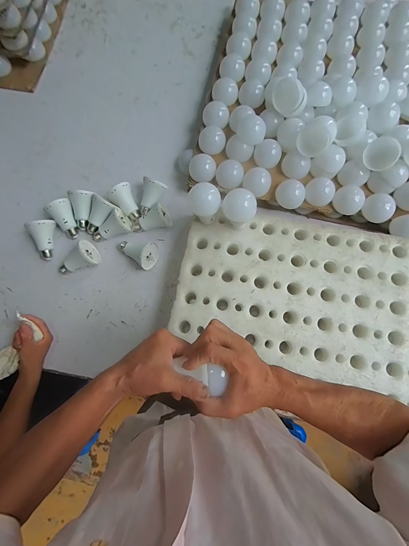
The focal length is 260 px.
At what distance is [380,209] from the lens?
0.590 meters

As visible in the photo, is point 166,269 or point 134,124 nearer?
point 166,269

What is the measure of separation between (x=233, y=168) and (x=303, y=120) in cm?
20.9

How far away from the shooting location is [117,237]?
0.642 m

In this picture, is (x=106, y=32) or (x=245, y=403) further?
(x=106, y=32)

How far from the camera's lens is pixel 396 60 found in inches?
26.30

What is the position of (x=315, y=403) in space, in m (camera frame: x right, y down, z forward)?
(0.135, 0.158, 0.321)

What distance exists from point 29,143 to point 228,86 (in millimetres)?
549

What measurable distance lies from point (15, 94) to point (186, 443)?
976mm

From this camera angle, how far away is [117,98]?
2.430ft

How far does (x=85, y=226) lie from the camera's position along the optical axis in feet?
2.120

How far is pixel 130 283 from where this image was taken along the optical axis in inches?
25.00

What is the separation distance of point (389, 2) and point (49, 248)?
108.2 centimetres

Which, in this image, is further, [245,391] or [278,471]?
[245,391]

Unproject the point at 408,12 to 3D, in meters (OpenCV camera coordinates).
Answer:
(0.535, -0.681, 0.692)

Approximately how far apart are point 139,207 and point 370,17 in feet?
2.588

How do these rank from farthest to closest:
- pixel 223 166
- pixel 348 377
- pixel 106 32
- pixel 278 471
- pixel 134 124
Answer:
pixel 106 32 → pixel 134 124 → pixel 223 166 → pixel 348 377 → pixel 278 471

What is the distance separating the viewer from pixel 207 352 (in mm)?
304

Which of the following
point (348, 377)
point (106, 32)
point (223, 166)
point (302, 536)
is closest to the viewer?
point (302, 536)

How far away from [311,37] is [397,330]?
0.754m

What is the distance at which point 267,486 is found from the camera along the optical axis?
232 mm

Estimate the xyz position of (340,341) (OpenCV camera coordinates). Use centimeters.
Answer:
(27.0, 13.7, 52.6)

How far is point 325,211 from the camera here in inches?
24.36
